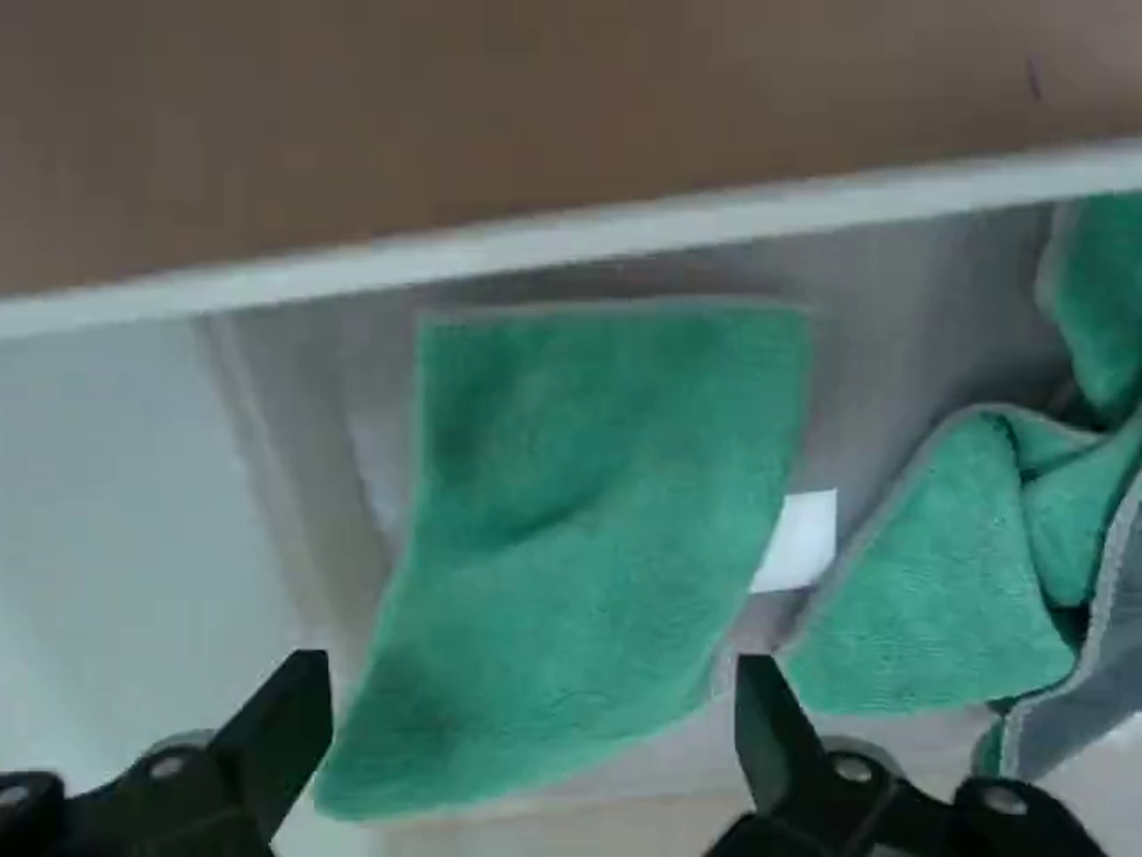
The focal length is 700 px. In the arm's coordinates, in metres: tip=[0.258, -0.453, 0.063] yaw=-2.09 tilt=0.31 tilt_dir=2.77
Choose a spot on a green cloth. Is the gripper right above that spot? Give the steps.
Green cloth: pixel (604, 454)
Where the gripper would land: (539, 572)
Offset right in the image ≈ 0.019 m
Offset up in the image ≈ 0.028 m
Image right, in the arm's axes = (cos(yaw), sin(yaw)) = (cos(-2.09), sin(-2.09)) = (-0.496, -0.868)
Image up, in the arm's axes = (-sin(yaw), cos(yaw)) = (0.868, -0.496)
Move = offset right × image right + offset up × image up = 0.019 × (-0.496, -0.868) + 0.028 × (0.868, -0.496) = (0.015, -0.030) m
Goal = tip + move = (0.258, -0.453) + (0.015, -0.030) = (0.273, -0.483) m
Distance to move = √(0.015² + (-0.030)²) = 0.034 m
Lined up (within 0.02 m)? 0.034 ≥ 0.02, so no
